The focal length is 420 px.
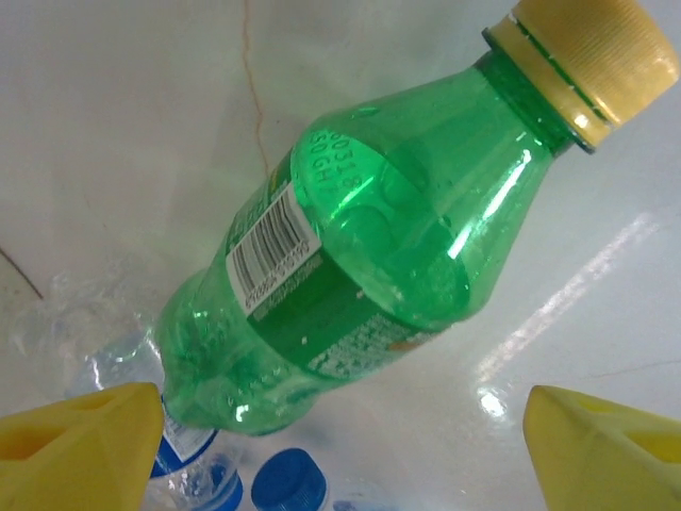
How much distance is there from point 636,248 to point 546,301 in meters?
0.030

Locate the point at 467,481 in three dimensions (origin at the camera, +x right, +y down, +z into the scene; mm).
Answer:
(61, 107, 196)

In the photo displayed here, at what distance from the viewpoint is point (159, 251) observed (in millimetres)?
186

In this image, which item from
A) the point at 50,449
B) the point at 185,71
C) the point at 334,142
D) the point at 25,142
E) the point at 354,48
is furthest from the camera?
the point at 25,142

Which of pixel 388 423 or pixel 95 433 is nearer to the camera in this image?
pixel 95 433

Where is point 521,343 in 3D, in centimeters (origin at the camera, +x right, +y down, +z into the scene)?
(6.5, 3.1, 14.8)

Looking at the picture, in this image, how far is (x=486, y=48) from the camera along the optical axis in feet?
0.353

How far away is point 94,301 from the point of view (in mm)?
153

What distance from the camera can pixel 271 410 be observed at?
0.400ft

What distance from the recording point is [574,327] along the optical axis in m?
0.138

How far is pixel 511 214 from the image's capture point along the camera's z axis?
85 mm

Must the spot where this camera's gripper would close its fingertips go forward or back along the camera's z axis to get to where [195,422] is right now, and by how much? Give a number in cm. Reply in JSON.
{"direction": "forward", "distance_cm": 3.9}

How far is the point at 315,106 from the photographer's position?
0.427 ft

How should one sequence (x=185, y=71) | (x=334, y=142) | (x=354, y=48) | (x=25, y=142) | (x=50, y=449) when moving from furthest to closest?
(x=25, y=142) → (x=185, y=71) → (x=354, y=48) → (x=334, y=142) → (x=50, y=449)

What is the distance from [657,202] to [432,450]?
0.140m

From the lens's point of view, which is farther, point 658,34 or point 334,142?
point 334,142

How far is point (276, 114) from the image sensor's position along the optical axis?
0.136 meters

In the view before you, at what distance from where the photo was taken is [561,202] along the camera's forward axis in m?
0.120

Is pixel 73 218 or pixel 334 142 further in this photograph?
pixel 73 218

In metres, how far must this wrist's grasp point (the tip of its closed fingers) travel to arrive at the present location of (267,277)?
0.034

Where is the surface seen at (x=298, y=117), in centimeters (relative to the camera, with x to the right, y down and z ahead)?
(-1.3, -4.4, 13.4)

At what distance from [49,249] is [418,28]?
0.206 metres

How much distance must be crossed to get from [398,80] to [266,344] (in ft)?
0.266

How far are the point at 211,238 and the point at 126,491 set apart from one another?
4.18 inches

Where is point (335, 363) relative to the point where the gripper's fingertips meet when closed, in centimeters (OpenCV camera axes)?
(-0.2, -0.8, 0.6)

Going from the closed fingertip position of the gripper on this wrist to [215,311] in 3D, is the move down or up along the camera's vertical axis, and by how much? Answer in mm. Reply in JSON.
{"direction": "up", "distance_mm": 19}

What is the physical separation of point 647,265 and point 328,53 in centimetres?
11.2
